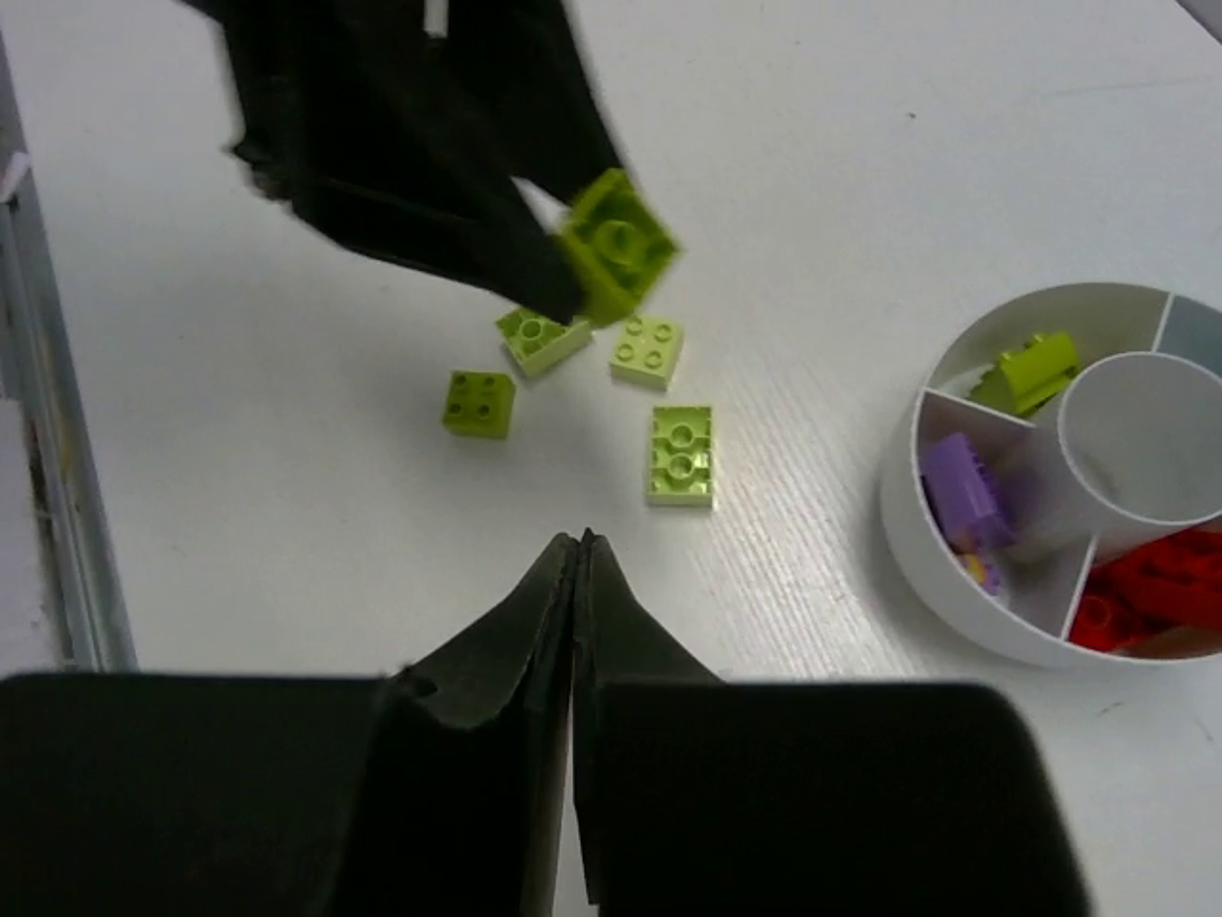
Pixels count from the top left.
I'm about to grab the small lime brick at column 482, row 396. How wide is it, in cm? Leave out the unit. Answer: 3.4
